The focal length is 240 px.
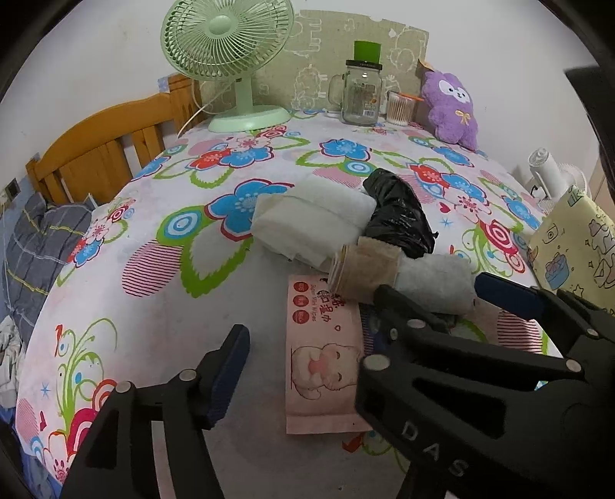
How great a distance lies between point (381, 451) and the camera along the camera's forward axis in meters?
0.08

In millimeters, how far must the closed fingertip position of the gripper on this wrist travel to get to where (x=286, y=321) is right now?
14

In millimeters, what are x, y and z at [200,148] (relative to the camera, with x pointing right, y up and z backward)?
(-175, 193, -316)

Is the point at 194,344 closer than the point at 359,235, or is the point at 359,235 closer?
the point at 194,344

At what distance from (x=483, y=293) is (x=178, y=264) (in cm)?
21.9

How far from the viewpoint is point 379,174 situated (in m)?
0.18

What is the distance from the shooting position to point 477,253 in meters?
0.17

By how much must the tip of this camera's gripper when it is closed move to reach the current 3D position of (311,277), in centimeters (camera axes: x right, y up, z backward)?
(0.1, 2.9, -1.2)

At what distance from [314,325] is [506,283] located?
4.83 inches

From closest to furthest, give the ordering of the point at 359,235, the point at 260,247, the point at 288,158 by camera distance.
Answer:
the point at 359,235
the point at 260,247
the point at 288,158

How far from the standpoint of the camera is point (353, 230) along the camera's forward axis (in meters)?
0.15

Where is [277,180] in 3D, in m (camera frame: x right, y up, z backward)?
(-0.034, 0.091, -0.234)

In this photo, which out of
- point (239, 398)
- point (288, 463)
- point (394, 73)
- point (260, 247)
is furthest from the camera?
point (394, 73)

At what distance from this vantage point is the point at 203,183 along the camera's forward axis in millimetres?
235

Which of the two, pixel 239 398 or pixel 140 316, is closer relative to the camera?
pixel 239 398

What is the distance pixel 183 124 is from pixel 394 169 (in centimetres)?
51.9

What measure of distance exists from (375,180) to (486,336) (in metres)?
0.15

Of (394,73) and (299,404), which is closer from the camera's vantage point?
(299,404)

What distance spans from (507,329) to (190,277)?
231 millimetres

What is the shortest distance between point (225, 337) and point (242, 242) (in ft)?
0.25

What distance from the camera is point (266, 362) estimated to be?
0.377ft

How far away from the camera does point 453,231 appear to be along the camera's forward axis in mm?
190

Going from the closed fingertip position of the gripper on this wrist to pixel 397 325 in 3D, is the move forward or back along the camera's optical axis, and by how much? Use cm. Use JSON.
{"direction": "back", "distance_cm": 4.6}

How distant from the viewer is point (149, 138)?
467 mm

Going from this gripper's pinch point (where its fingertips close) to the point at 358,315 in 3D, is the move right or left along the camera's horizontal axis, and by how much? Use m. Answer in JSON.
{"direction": "right", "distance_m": 0.026}

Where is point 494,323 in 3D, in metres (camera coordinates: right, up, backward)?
(0.132, -0.039, -0.128)

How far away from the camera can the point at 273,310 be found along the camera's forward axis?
13.6 cm
